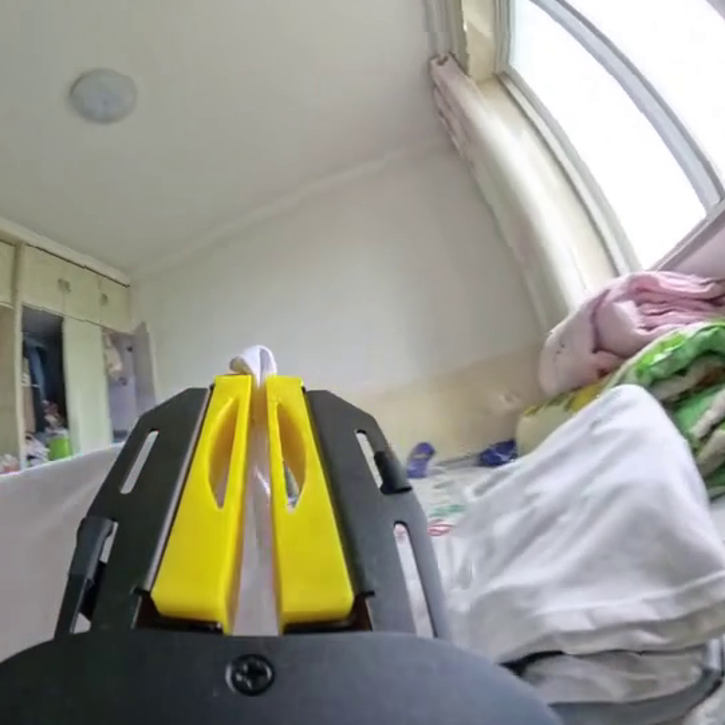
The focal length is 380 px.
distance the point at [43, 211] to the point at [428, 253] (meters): 3.69
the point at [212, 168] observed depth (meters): 3.06
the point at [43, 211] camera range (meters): 2.60
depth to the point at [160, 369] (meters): 3.81
